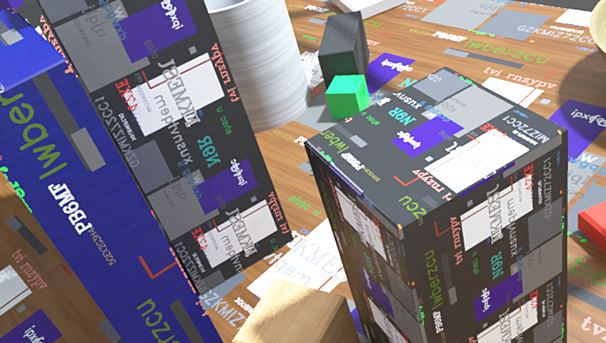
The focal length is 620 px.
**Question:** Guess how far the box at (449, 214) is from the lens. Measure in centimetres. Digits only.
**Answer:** 20.3

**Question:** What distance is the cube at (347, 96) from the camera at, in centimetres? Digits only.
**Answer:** 46.3

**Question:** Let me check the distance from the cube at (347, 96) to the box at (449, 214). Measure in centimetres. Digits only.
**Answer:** 27.0

